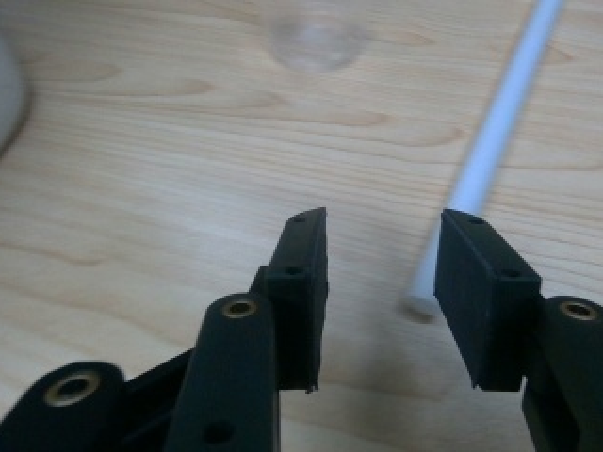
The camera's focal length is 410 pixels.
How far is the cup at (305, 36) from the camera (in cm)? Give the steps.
True size ~ 5.0 cm
Opposite edges: (266, 36), (366, 36)
Size in pixels = 366 - 266 = 100 px
Depth = focal length * true size / size in pixels = 410 * 5.0 / 100 = 20.5 cm
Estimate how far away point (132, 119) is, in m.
0.183
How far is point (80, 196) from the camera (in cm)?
16.2
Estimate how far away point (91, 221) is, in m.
0.156
